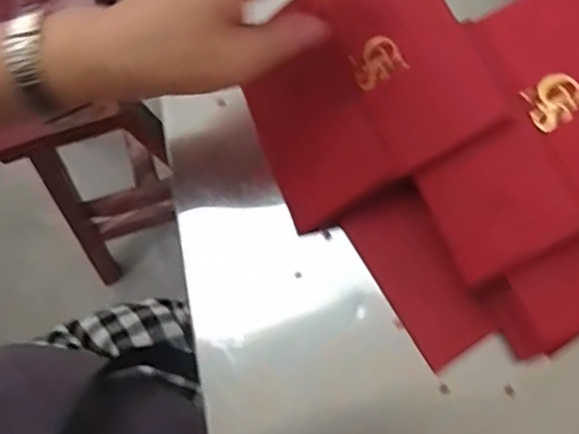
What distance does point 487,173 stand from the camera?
0.299m

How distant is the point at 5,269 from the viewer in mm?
1298

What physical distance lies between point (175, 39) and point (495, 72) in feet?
0.572

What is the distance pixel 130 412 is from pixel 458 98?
0.958 feet

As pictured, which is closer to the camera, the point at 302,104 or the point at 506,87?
the point at 506,87

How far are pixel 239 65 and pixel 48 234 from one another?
3.670ft

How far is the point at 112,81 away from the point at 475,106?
190mm

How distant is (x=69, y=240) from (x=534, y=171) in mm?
1186

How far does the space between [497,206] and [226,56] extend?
0.517ft

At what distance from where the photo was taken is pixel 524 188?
29.2 cm

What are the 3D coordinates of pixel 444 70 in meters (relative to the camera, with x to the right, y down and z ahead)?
(0.089, -0.084, 0.326)

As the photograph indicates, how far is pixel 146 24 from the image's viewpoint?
0.920 feet

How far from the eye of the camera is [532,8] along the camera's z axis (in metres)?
0.319

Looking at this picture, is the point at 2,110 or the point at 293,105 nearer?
the point at 2,110

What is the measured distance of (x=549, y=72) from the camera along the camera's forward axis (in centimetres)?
31.0

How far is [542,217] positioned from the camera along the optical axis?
28.8cm

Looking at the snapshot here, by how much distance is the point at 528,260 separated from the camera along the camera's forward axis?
0.949 feet

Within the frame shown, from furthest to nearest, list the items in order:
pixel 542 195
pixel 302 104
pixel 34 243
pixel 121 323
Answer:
1. pixel 34 243
2. pixel 121 323
3. pixel 302 104
4. pixel 542 195

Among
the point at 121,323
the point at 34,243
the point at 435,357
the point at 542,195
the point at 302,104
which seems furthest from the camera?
the point at 34,243

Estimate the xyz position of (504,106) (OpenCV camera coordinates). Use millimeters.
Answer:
(119, -61, 310)

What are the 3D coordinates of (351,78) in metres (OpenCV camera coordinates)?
(0.037, -0.083, 0.348)

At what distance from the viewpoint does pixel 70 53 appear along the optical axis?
0.284 meters

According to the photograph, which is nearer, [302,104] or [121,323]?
[302,104]
